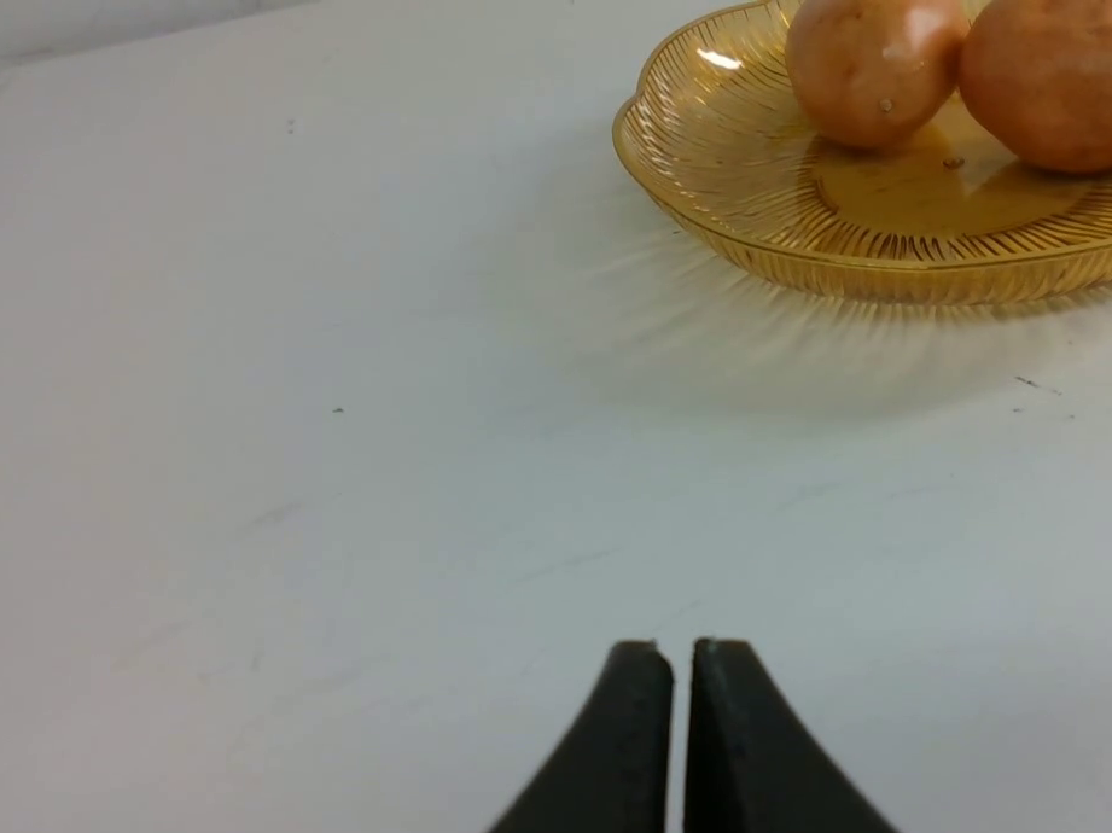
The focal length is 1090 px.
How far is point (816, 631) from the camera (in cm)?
28.0
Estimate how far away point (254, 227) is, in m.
0.491
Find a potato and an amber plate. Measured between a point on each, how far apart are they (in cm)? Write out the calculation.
Potato: pixel (873, 50), depth ~ 39.3 cm
Amber plate: pixel (932, 225), depth ~ 39.9 cm
Offset in the image plane ~ 6.6 cm
Depth offset = 39.9 - 39.3 = 0.6 cm
Straight-line distance = sqrt(offset in the image plane**2 + depth offset**2) = sqrt(6.6**2 + 0.6**2) = 6.6 cm
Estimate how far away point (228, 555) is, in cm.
33.6
